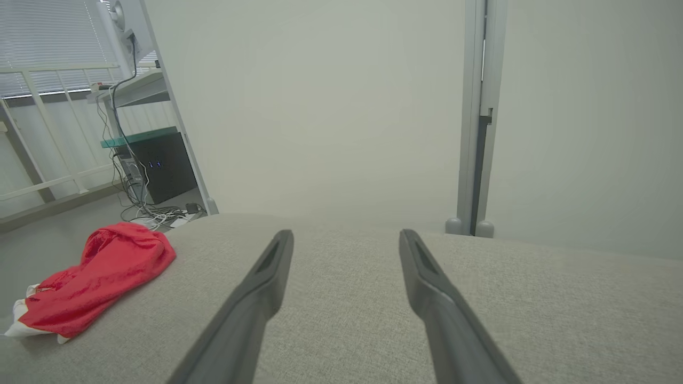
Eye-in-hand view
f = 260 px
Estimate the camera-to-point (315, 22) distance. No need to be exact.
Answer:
about 0.62 m
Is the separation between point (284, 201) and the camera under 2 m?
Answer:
yes
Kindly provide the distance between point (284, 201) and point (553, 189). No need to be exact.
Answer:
about 0.75 m
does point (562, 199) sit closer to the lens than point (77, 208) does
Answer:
yes
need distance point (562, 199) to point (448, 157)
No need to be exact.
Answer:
about 0.25 m
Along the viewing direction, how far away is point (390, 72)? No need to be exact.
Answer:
about 0.60 m
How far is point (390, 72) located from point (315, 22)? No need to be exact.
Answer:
about 0.22 m
